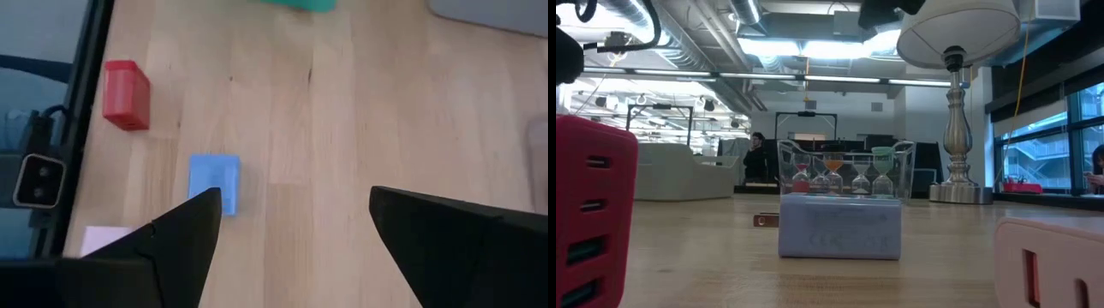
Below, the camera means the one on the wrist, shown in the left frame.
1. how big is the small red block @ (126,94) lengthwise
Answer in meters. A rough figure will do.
0.07 m
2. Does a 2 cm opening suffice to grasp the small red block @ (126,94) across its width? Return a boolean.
False
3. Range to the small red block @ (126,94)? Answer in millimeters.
252 mm
